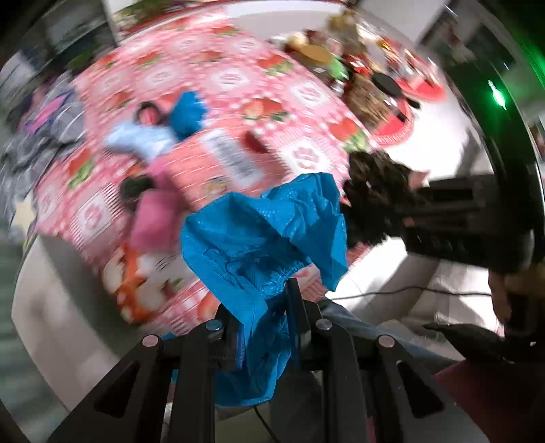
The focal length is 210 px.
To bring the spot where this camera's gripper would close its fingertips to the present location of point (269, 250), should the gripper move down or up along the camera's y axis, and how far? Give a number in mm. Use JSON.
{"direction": "up", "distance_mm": 26}

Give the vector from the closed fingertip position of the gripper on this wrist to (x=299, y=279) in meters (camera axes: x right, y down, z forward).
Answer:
(0.044, 0.031, 0.152)

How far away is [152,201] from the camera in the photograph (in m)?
0.208

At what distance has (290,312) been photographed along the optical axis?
0.296 feet

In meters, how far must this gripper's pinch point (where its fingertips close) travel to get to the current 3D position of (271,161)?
0.097

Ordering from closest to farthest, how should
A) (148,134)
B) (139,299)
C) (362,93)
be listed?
(139,299) < (148,134) < (362,93)

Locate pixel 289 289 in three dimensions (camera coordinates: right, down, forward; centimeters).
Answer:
(1.1, 2.9, 10.5)

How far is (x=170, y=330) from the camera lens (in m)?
0.257

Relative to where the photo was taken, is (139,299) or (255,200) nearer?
(255,200)

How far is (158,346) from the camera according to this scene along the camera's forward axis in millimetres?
62

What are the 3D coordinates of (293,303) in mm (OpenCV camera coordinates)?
(12, 33, 93)

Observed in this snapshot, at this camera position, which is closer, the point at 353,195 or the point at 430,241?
the point at 430,241

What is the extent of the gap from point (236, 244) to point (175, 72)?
19.87 inches

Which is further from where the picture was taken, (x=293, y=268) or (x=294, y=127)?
(x=294, y=127)

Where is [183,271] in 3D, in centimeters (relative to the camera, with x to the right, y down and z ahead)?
(-9.3, 4.4, 21.6)

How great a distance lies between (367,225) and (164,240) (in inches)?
7.58

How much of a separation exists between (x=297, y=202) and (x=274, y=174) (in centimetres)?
7.7

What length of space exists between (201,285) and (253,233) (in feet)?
0.716

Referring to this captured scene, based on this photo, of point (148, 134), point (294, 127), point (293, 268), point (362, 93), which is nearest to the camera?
point (293, 268)

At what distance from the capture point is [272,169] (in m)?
0.160

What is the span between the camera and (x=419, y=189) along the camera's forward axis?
126mm

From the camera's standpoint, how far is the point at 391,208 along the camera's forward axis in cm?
11.8

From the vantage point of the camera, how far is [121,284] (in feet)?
0.653

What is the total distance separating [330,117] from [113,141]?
1.348ft

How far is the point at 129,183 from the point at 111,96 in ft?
1.137

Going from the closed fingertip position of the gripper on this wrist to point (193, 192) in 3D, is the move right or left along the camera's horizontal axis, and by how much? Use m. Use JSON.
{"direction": "left", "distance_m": 0.056}

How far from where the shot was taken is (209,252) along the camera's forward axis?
94 mm
